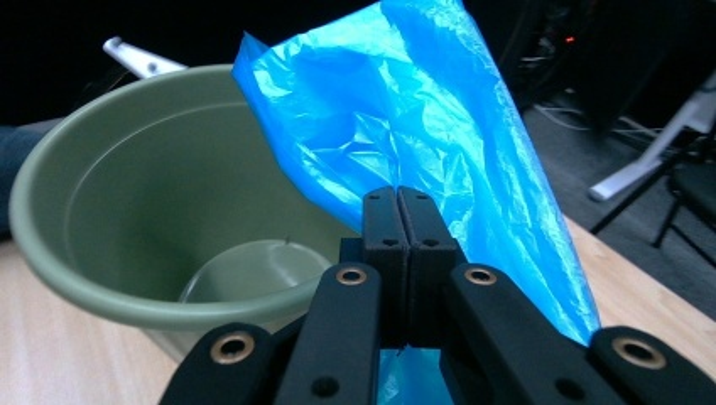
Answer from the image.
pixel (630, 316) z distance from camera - 39.1 centimetres
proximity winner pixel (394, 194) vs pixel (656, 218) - pixel (394, 194)
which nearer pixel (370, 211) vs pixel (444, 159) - pixel (370, 211)
